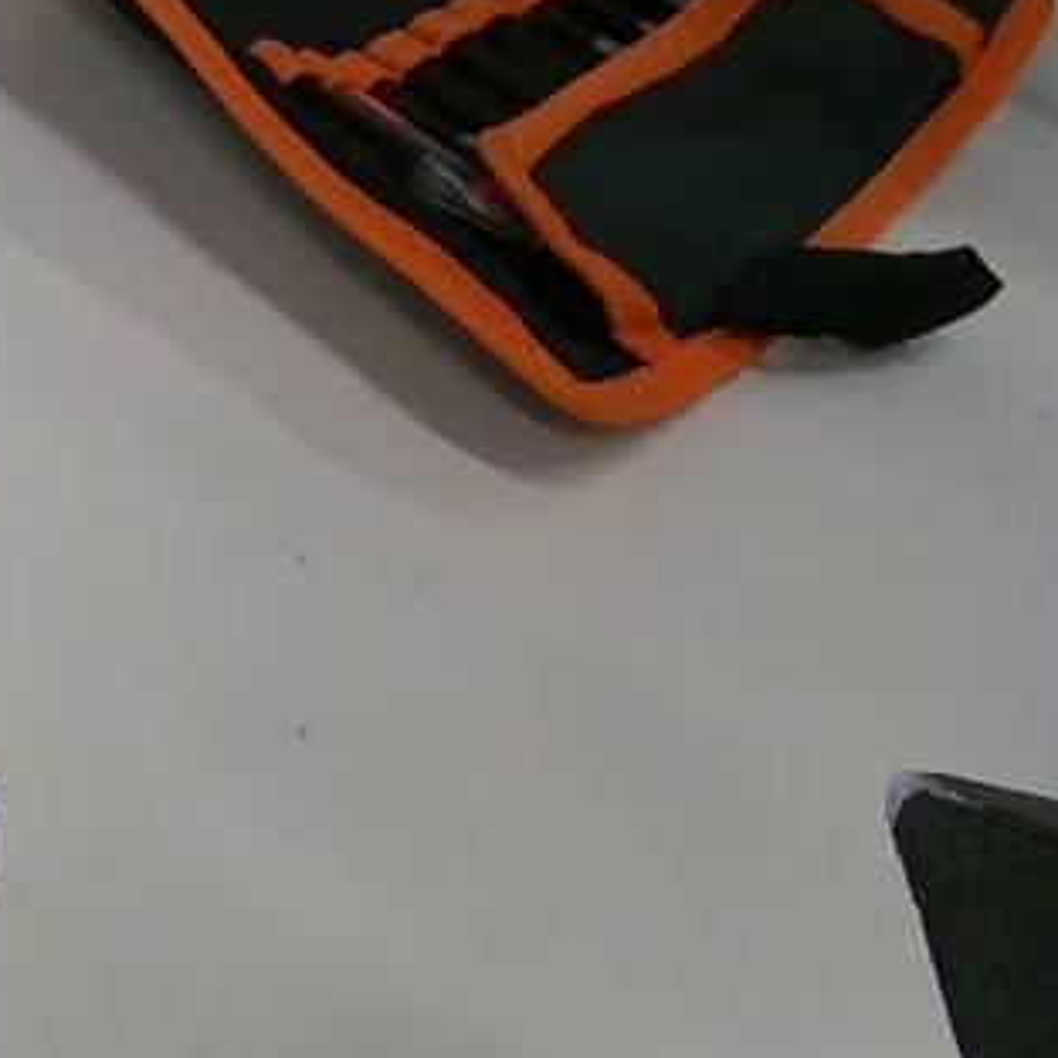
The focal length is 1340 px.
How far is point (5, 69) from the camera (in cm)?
23.5
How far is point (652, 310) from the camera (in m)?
0.211
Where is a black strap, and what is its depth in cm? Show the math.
Position in the image: (869, 289)
Opposite edges: (860, 347), (862, 249)
Size in pixels = sqrt((862 - 860)^2 + (347 - 249)^2) = 98 px
True size: about 1.6 cm
Distance = focal length * true size / size in pixels = 1340 * 1.6 / 98 = 21.9 cm
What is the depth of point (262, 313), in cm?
20.9
